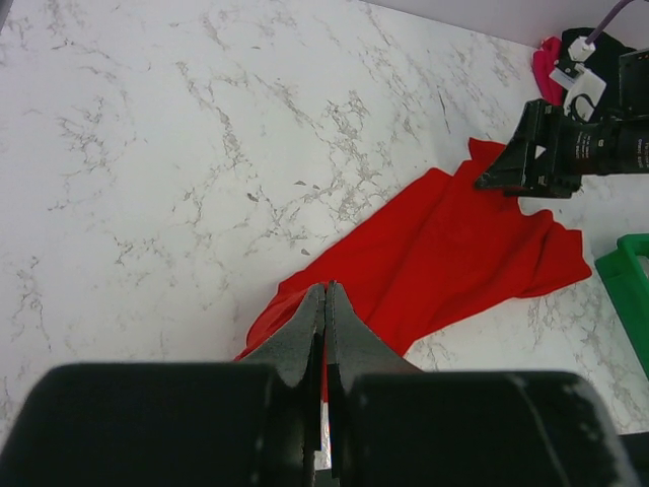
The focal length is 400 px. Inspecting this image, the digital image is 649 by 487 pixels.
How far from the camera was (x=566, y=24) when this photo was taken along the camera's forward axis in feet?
2.481

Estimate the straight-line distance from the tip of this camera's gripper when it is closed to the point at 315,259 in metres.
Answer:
0.300

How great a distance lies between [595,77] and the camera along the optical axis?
17.73 inches

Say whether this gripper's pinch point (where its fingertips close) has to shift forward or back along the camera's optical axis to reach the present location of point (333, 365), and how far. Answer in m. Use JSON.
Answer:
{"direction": "back", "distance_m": 0.072}

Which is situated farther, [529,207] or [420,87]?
[420,87]

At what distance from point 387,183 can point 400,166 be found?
0.037m

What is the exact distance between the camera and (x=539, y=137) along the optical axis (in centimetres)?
45.2

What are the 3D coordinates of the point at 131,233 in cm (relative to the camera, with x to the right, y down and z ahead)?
(-20.1, -1.1, 39.9)

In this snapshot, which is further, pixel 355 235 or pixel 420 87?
pixel 420 87

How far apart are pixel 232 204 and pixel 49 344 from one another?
0.709 ft

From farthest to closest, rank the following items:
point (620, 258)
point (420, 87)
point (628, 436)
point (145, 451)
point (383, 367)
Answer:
1. point (420, 87)
2. point (620, 258)
3. point (628, 436)
4. point (383, 367)
5. point (145, 451)

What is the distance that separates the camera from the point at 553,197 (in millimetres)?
484

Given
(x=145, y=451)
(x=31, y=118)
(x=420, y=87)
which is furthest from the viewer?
(x=420, y=87)

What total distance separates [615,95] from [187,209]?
0.727 metres

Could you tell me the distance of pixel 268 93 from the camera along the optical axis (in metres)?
0.531

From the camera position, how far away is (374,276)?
0.447 m

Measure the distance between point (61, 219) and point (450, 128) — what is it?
52.8 centimetres

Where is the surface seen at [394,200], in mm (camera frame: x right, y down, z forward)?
(83, -57, 509)

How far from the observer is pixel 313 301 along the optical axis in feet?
0.407

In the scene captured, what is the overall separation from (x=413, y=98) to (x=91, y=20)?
450mm

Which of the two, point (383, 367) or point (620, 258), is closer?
point (383, 367)

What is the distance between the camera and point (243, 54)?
21.59 inches

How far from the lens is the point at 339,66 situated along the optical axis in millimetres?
596

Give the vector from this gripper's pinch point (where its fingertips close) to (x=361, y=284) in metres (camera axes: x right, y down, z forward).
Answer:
(0.036, 0.025, 0.288)

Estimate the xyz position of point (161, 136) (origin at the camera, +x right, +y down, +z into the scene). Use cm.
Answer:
(-19.4, -12.5, 45.6)

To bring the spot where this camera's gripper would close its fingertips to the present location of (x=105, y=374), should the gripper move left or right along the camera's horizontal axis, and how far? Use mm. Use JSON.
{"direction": "left", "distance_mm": 18}

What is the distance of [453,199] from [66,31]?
52.2cm
